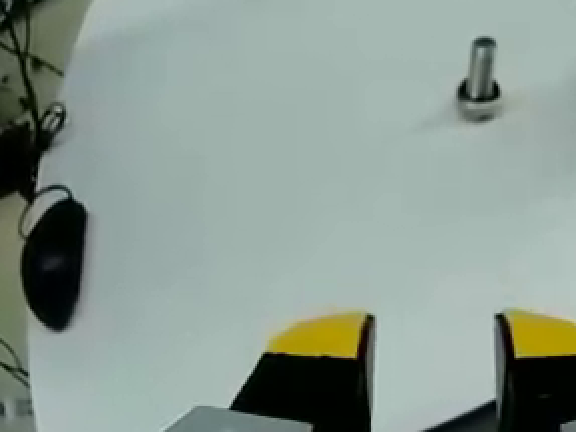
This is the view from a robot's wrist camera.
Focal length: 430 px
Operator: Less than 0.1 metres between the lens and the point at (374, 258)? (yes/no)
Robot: No.
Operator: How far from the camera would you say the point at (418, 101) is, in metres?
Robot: Approx. 0.333 metres.
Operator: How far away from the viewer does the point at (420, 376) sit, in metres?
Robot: Approx. 0.233 metres.
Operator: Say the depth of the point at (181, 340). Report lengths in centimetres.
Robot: Approx. 28.5 centimetres.
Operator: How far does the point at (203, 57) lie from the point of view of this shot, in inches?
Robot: Approx. 17.1 inches.
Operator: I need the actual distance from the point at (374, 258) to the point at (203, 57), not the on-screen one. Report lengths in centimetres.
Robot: Approx. 29.2 centimetres.
